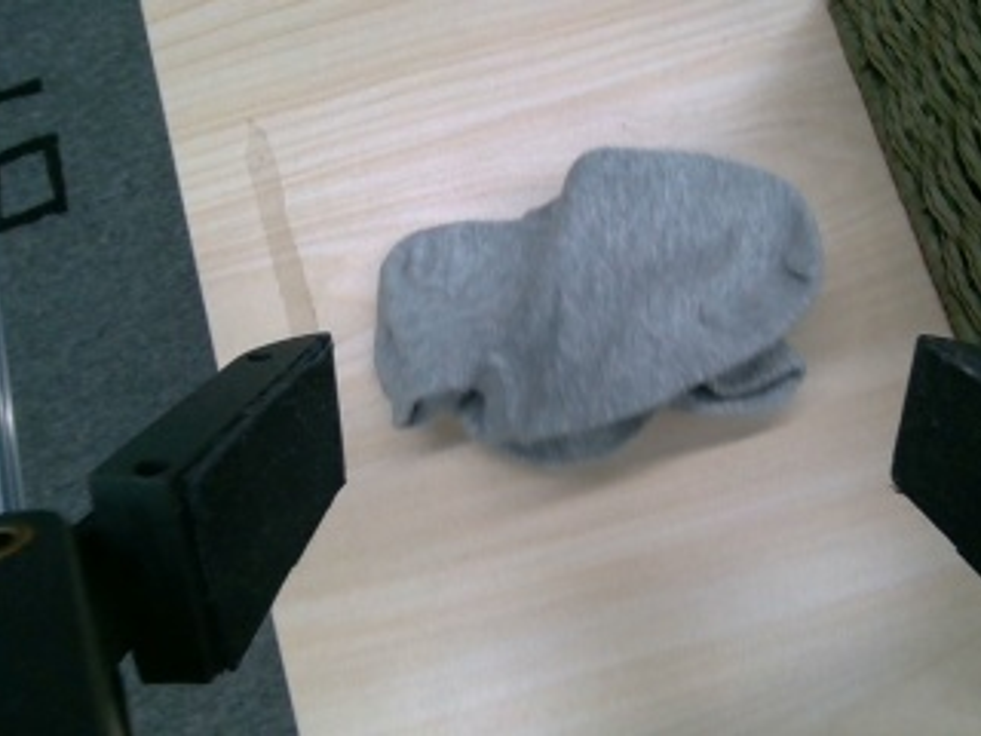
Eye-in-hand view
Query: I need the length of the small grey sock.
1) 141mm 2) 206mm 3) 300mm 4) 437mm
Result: 1)
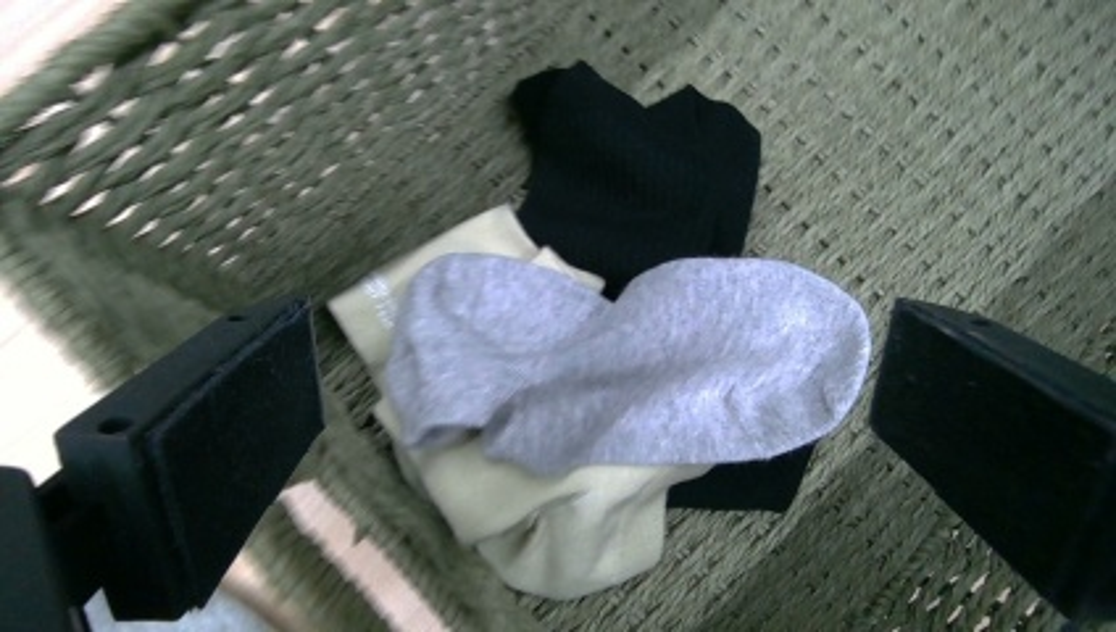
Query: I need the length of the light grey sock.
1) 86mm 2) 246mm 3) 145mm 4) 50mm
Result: 3)
